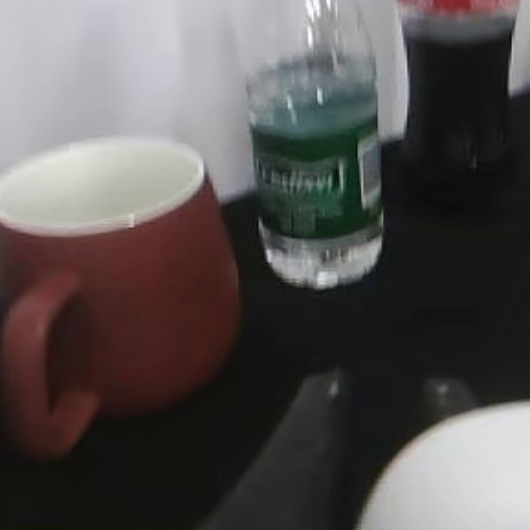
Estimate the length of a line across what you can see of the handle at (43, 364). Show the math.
Physical span ≈ 5.6 cm
Endpoints: (31, 287), (58, 457)
Span in pixels = √((58 − 31)² + (457 − 287)²) = 172 px
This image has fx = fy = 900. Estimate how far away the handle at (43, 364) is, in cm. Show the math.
Depth = focal length × physical span ÷ span in pixels = 900 × 5.6 ÷ 172 = 29.3 cm
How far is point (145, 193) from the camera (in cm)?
35.4
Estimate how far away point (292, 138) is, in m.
0.38
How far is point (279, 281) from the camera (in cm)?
40.7
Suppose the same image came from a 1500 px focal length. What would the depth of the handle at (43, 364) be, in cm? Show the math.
Depth = focal length × physical span ÷ span in pixels = 1500 × 5.6 ÷ 172 = 48.8 cm
